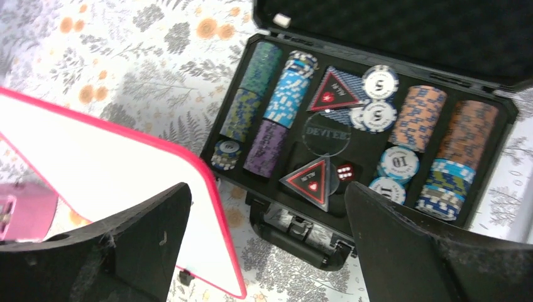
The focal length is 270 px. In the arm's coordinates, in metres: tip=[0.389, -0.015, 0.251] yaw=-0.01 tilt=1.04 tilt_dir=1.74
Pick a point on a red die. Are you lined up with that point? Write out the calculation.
Red die: pixel (345, 170)
Going straight down, the gripper lands at: (317, 189)
Gap right in the image ≈ 0.035 m
Gap up in the image ≈ 0.022 m
Image right, in the arm's axes = (cos(yaw), sin(yaw)) = (cos(-0.01), sin(-0.01)) = (1.000, -0.010)
Image up, in the arm's axes = (-sin(yaw), cos(yaw)) = (0.010, 1.000)
Move = gap right * image right + gap up * image up = 0.035 * (1.000, -0.010) + 0.022 * (0.010, 1.000) = (0.035, 0.022) m
Target = tip + move = (0.389, -0.015) + (0.035, 0.022) = (0.424, 0.007) m
Length of the move = sqrt(0.035^2 + 0.022^2) = 0.041 m
Lined up (within 0.02 m)? 0.041 >= 0.02, so no
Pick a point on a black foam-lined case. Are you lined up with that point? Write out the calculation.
Black foam-lined case: pixel (454, 44)
Going straight down, the gripper lands at: (317, 189)
Gap right in the image ≈ 0.154 m
Gap up in the image ≈ 0.154 m
Image right, in the arm's axes = (cos(yaw), sin(yaw)) = (cos(-0.01), sin(-0.01)) = (1.000, -0.010)
Image up, in the arm's axes = (-sin(yaw), cos(yaw)) = (0.010, 1.000)
Move = gap right * image right + gap up * image up = 0.154 * (1.000, -0.010) + 0.154 * (0.010, 1.000) = (0.156, 0.152) m
Target = tip + move = (0.389, -0.015) + (0.156, 0.152) = (0.545, 0.137) m
Length of the move = sqrt(0.156^2 + 0.152^2) = 0.218 m
Lined up (within 0.02 m)? 0.218 >= 0.02, so no
